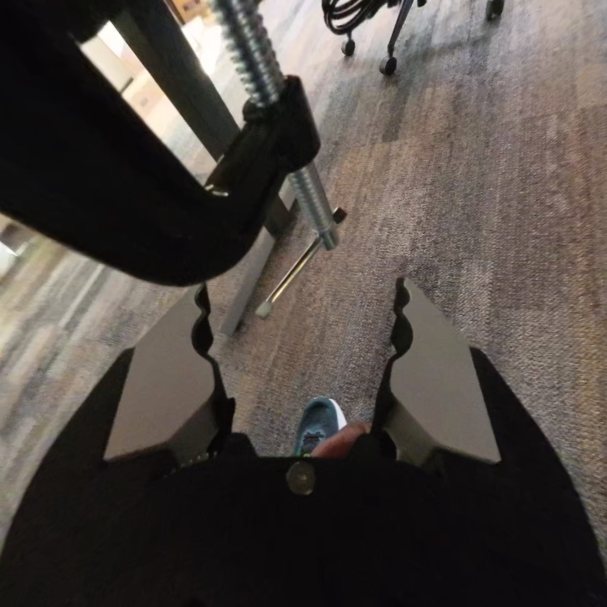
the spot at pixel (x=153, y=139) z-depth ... 1.8 inches
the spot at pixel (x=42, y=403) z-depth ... 42.5 inches
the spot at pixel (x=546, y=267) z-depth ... 22.6 inches
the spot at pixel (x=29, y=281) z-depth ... 67.8 inches
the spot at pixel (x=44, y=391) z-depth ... 43.7 inches
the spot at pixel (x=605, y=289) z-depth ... 20.3 inches
